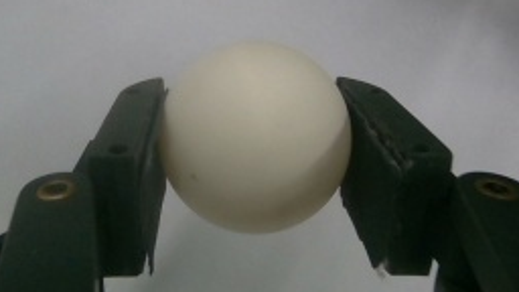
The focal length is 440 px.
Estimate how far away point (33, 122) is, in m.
0.16
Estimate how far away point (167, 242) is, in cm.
15.2
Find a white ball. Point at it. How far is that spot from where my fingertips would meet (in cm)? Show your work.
Where the fingertips would meet: at (244, 116), depth ≈ 11.4 cm
White ball: at (256, 122), depth ≈ 7.2 cm
Forward = object depth - fingertip depth = 7.2 - 11.4 = -4.2 cm
Right of the fingertips ≈ -0.1 cm
Down from the fingertips ≈ -0.2 cm
Straight-line distance = √(forward² + right² + down²) = √((-4.2)² + (-0.1)² + (-0.2)²) = 4.2 cm
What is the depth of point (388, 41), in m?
0.23
